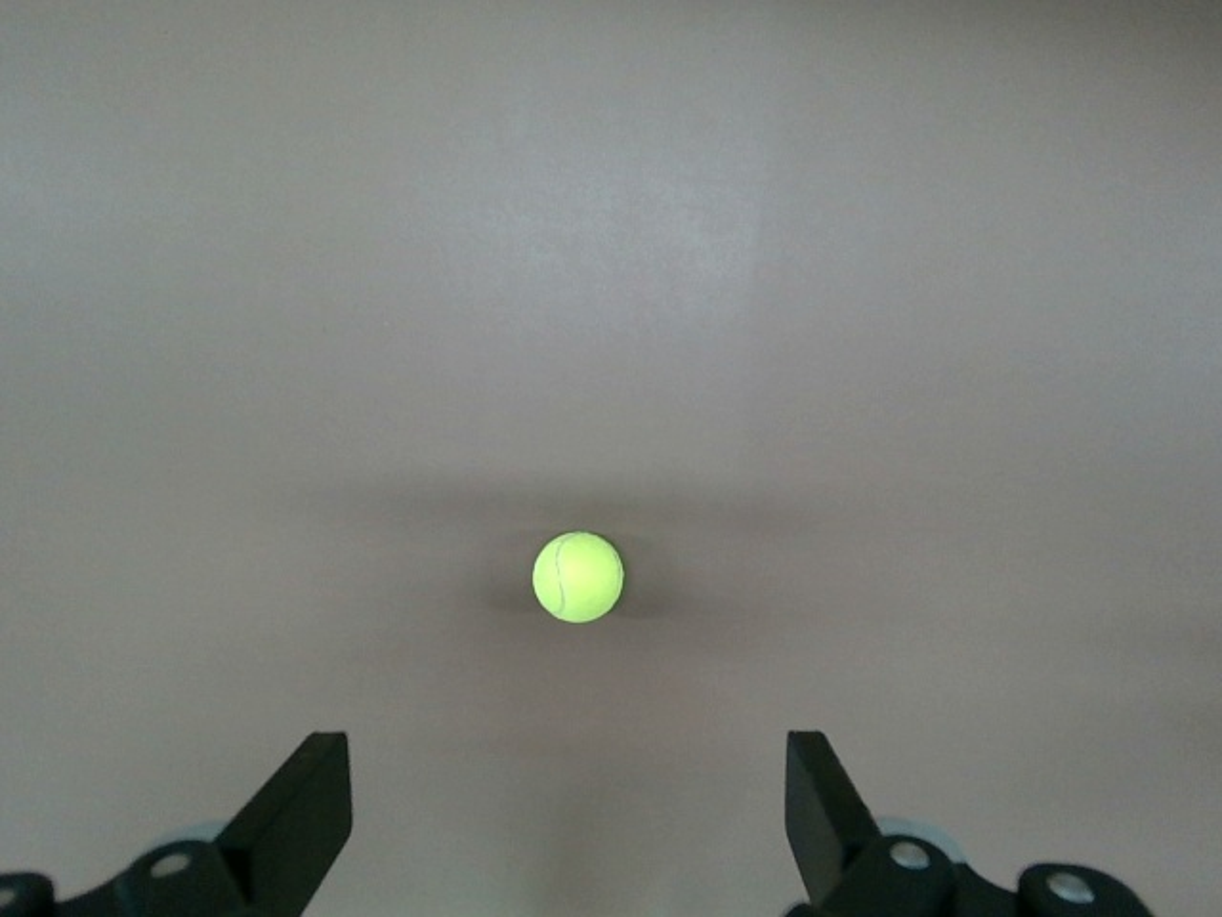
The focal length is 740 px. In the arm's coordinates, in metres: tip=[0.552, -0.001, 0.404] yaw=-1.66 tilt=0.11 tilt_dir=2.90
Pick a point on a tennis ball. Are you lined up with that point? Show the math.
Tennis ball: at (579, 577)
Going straight down, the gripper lands at: (611, 444)
Error right in the image ≈ -0.022 m
Error up in the image ≈ -0.078 m
Image right, in the arm's axes = (cos(yaw), sin(yaw)) = (cos(-1.66), sin(-1.66)) = (-0.089, -0.996)
Image up, in the arm's axes = (-sin(yaw), cos(yaw)) = (0.996, -0.089)
Move = error right · image right + error up · image up = -0.022 · (-0.089, -0.996) + (-0.078) · (0.996, -0.089) = (-0.076, 0.029) m
Goal = tip + move = (0.552, -0.001) + (-0.076, 0.029) = (0.476, 0.028) m
Distance to move = √((-0.076)² + 0.029²) = 0.081 m
Lined up (within 0.02 m)? 0.081 ≥ 0.02, so no
